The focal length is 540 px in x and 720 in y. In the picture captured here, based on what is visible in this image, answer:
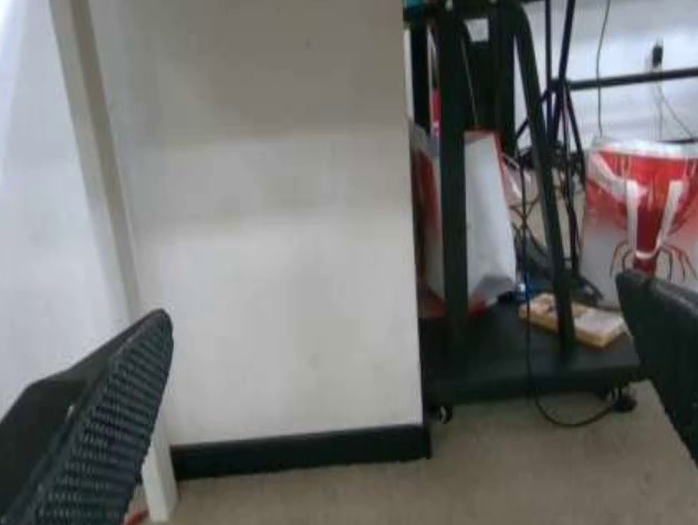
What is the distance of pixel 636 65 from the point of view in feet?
8.90

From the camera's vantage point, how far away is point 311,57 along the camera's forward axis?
2.547 feet

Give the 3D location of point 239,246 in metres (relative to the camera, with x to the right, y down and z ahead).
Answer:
(-0.169, -0.018, 0.841)

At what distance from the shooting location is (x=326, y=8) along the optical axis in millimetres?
762

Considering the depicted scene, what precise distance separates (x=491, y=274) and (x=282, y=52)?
1.760 ft

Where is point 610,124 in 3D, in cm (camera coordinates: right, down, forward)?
(134.7, -53.0, 277.0)

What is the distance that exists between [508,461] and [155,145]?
0.67 meters

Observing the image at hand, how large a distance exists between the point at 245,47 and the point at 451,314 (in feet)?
1.64

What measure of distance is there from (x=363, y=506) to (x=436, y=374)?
23.7cm

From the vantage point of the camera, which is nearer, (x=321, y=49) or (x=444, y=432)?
(x=321, y=49)

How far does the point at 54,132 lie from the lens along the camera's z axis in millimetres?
815

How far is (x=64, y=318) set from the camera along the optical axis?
0.89 m

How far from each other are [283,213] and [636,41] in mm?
2532

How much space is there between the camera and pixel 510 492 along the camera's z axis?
32.34 inches

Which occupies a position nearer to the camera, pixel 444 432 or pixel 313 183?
pixel 313 183

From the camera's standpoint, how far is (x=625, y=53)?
270.1 cm

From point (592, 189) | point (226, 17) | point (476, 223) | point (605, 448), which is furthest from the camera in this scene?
point (592, 189)

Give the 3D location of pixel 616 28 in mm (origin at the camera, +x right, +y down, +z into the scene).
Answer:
(1336, -873, 2674)

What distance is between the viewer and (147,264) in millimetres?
851

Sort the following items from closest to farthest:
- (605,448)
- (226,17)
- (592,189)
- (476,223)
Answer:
(226,17) → (605,448) → (476,223) → (592,189)

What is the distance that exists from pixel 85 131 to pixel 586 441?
33.49 inches

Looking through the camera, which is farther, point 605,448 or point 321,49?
point 605,448

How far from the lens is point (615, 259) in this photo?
4.190 ft
